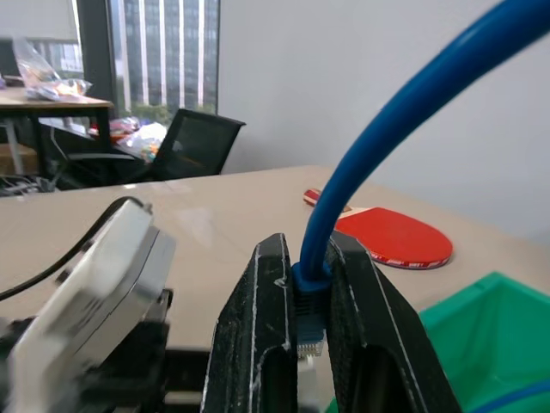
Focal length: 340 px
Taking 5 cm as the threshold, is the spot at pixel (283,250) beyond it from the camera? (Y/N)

Y.

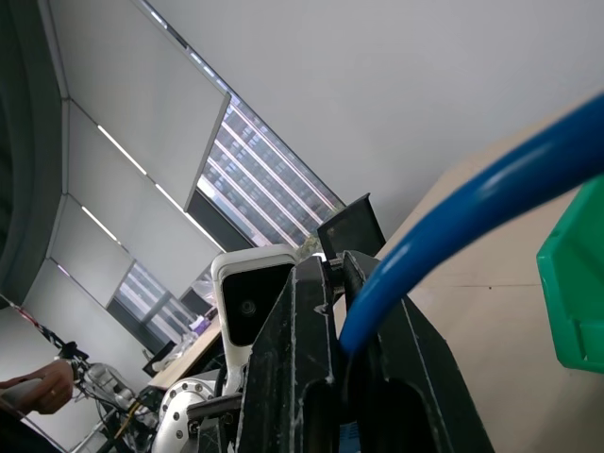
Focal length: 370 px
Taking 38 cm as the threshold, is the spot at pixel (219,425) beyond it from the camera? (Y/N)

N.

